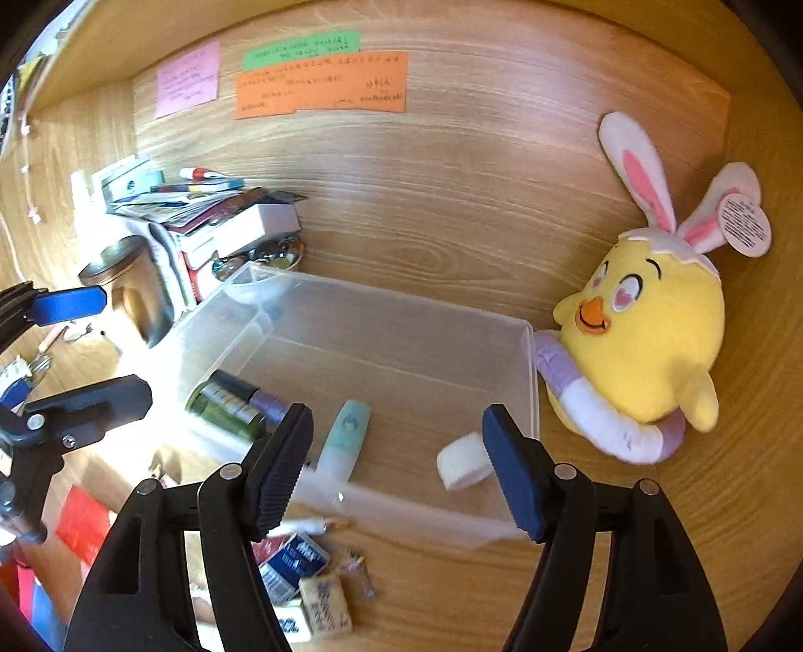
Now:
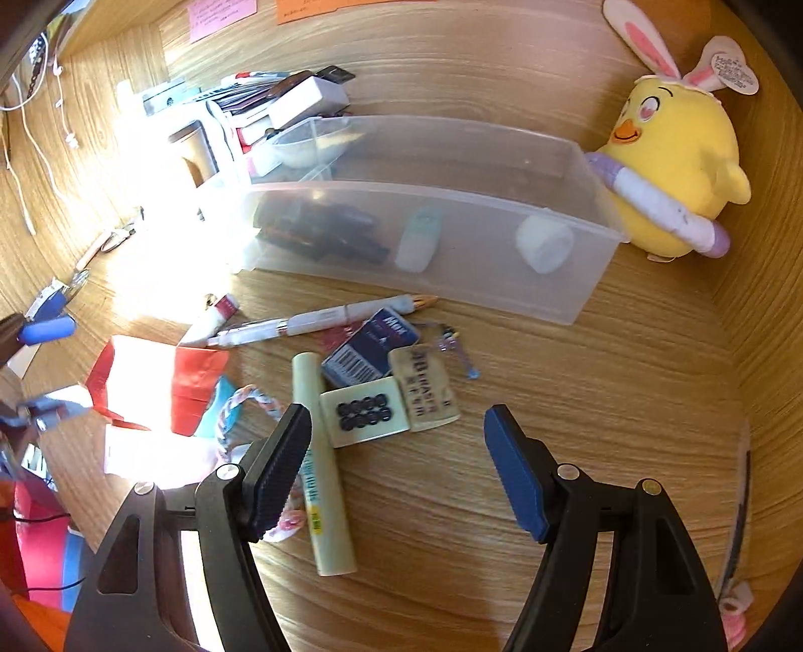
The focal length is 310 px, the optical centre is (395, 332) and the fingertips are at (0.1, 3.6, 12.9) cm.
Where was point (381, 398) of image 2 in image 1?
[290, 621]
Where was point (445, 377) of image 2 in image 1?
[343, 605]
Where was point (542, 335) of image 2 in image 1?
[446, 558]
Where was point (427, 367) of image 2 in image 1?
[329, 596]
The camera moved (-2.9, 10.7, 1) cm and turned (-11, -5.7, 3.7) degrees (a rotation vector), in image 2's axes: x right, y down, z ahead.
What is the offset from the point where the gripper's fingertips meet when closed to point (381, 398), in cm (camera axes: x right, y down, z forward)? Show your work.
Same point in image 1: (290, 621)
Lens distortion: too large to triangulate
Estimated depth ≈ 12.9 cm
Right of the camera = (x − centre x) × depth / focal length = (381 − 395) × 12.9 / 310 = -0.6 cm
Down from the camera = (y − centre y) × depth / focal length = (398 − 332) × 12.9 / 310 = 2.7 cm
From the fingertips = (right, down, depth) − fingertips = (-0.6, 2.7, 12.9) − (0.1, 3.6, 12.9) = (-0.7, -0.9, 0.0) cm
Would the fingertips close on that exact spot? yes
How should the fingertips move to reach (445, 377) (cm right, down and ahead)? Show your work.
Same point in image 1: (343, 605)
Lens distortion: too large to triangulate
Estimated depth ≈ 14.2 cm
Right of the camera = (x − centre x) × depth / focal length = (445 − 395) × 14.2 / 310 = 2.3 cm
Down from the camera = (y − centre y) × depth / focal length = (377 − 332) × 14.2 / 310 = 2.1 cm
From the fingertips = (right, down, depth) − fingertips = (2.3, 2.1, 14.2) − (0.1, 3.6, 12.9) = (2.2, -1.5, 1.3) cm
Would the fingertips close on that exact spot? no
